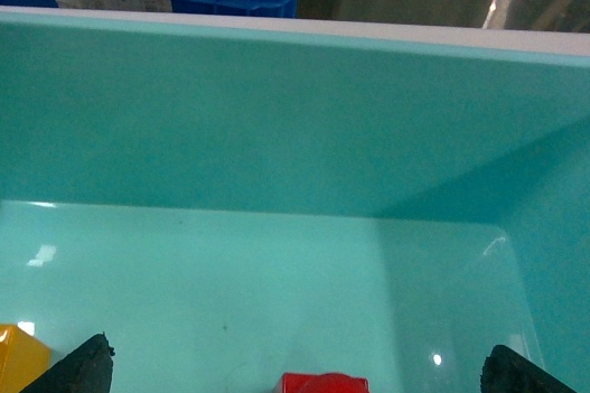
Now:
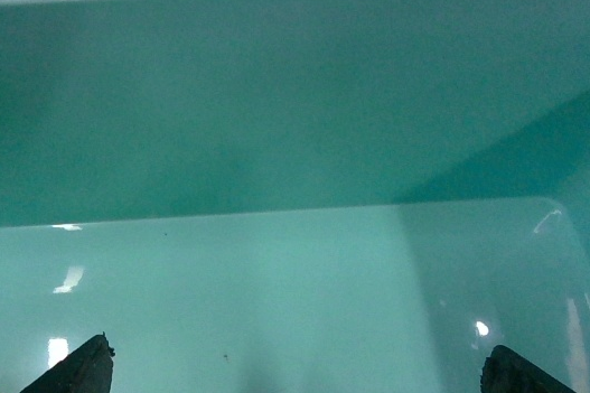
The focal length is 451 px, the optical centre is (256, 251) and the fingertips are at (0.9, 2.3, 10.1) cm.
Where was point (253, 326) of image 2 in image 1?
[249, 305]
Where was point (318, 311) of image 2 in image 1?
[304, 299]
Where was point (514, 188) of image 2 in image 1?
[470, 215]
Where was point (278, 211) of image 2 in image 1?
[276, 213]
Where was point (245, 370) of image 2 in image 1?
[240, 340]
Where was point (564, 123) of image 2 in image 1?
[511, 168]
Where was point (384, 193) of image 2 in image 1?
[365, 208]
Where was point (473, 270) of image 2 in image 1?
[432, 279]
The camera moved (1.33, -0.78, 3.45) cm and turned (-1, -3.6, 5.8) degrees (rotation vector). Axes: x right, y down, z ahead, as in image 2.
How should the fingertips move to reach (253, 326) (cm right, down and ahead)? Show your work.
Same point in image 1: (249, 305)
Lens distortion: small
Corrected for the turn = (249, 305) rotated by (1, 3.6, -5.8) degrees = (282, 296)
Parallax in y = 296 - 326 = -30 px
Pixels from centre = 296 - 251 = 45 px
Depth = (focal length × move down - pixels from centre × move ahead) / parallax = (451 × (-0.78) - 45 × 3.45) / (-30) = (-351.78 - 155.25) / (-30) = -507.03 / (-30) = 16.9 cm
Right of the camera = (x - centre x) × depth / focal length = (253 - 256) × 16.9 / 451 = -0.1 cm
Down from the camera = (y - centre y) × depth / focal length = (326 - 251) × 16.9 / 451 = 2.8 cm
From the fingertips = (right, down, depth) - fingertips = (-0.1, 2.8, 16.9) - (0.9, 2.3, 10.1) = (-1.0, 0.5, 6.8) cm
Between the fingers? no
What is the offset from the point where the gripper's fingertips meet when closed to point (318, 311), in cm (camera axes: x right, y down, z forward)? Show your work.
Same point in image 1: (304, 299)
Lens distortion: small
Corrected for the turn = (304, 299) rotated by (1, 3.6, -5.8) degrees = (337, 285)
Parallax in y = 285 - 311 = -26 px
Pixels from centre = 285 - 251 = 34 px
Depth = (focal length × move down - pixels from centre × move ahead) / parallax = (451 × (-0.78) - 34 × 3.45) / (-26) = (-351.78 - 117.3) / (-26) = -469.08 / (-26) = 18.0 cm
Right of the camera = (x - centre x) × depth / focal length = (318 - 256) × 18.0 / 451 = 2.5 cm
Down from the camera = (y - centre y) × depth / focal length = (311 - 251) × 18.0 / 451 = 2.4 cm
From the fingertips = (right, down, depth) - fingertips = (2.5, 2.4, 18.0) - (0.9, 2.3, 10.1) = (1.6, 0.1, 7.9) cm
Between the fingers? no
